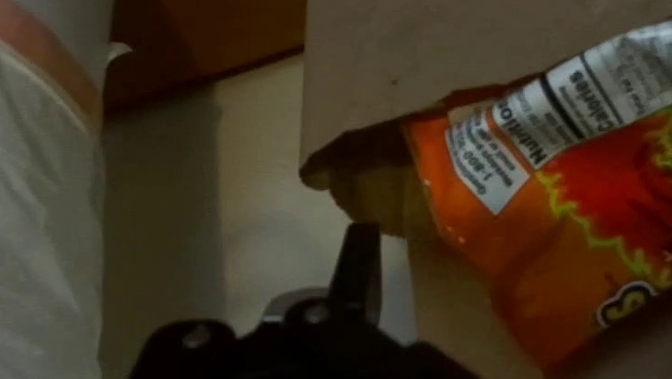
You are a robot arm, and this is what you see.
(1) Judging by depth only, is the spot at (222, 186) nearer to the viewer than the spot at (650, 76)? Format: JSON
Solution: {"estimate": false}
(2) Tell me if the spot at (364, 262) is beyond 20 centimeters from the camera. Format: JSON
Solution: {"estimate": false}
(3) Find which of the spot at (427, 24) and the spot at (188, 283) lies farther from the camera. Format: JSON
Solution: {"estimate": "spot at (188, 283)"}
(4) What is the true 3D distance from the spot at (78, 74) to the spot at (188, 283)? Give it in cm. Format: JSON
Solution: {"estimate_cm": 16.1}
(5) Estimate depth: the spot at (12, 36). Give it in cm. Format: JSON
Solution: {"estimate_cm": 28.6}
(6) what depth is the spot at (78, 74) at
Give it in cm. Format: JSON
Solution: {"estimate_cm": 31.7}
